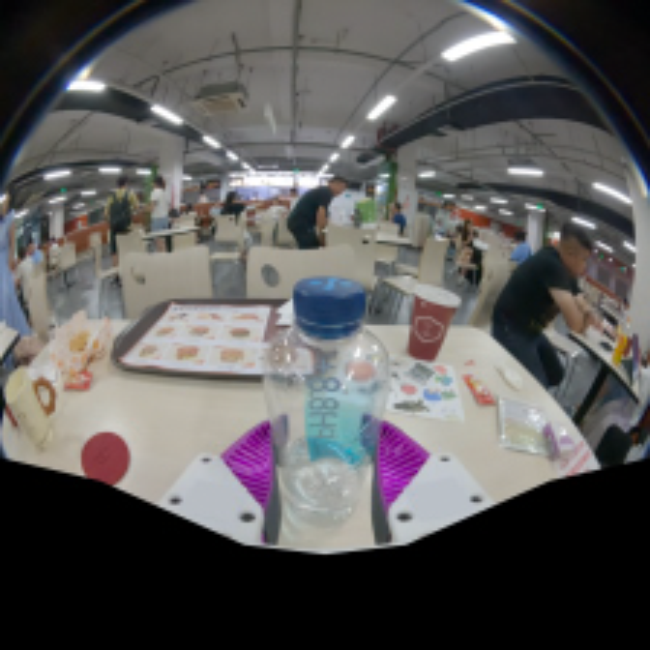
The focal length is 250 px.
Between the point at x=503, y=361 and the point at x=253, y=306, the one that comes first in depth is the point at x=503, y=361.
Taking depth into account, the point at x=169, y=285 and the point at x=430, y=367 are 770 millimetres apart.
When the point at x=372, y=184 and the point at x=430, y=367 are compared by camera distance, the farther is the point at x=372, y=184.
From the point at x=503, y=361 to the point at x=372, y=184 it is 7503 millimetres.
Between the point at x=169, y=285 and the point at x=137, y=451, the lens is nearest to the point at x=137, y=451.
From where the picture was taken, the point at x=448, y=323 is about 408 millimetres away.
